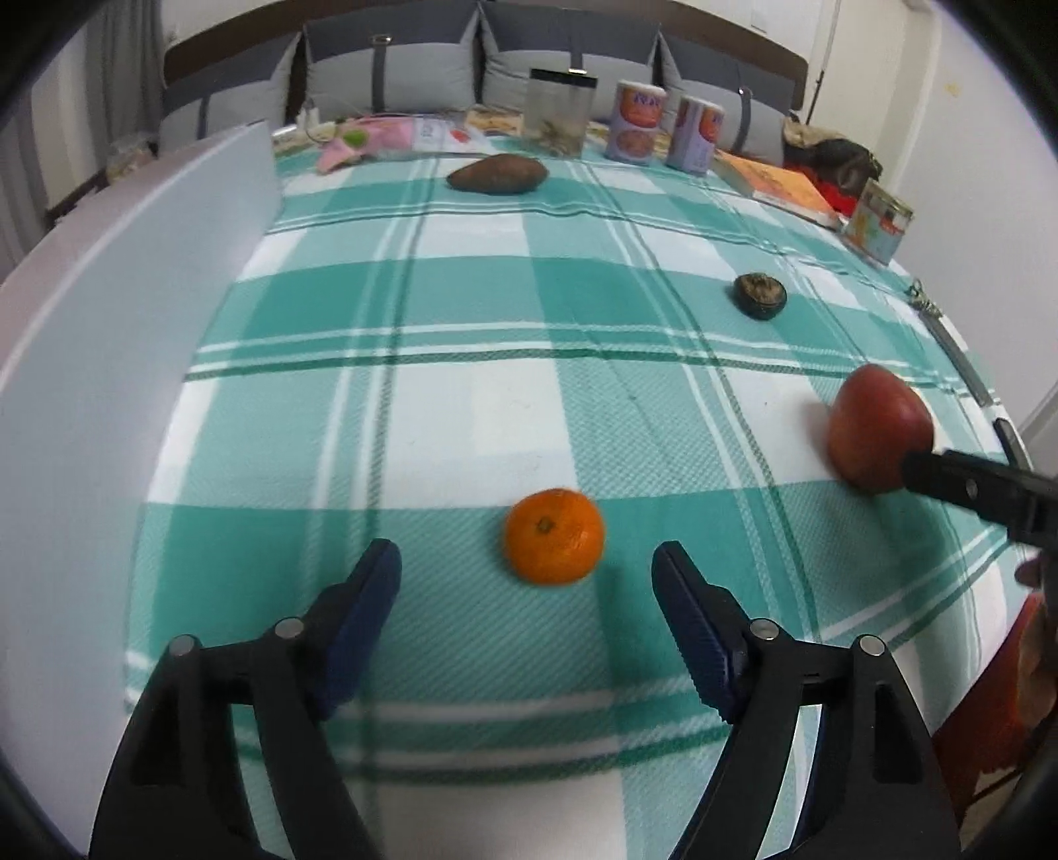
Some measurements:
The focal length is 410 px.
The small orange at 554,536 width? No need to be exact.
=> 3 cm, roughly.
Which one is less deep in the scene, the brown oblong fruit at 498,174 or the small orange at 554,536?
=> The small orange is in front.
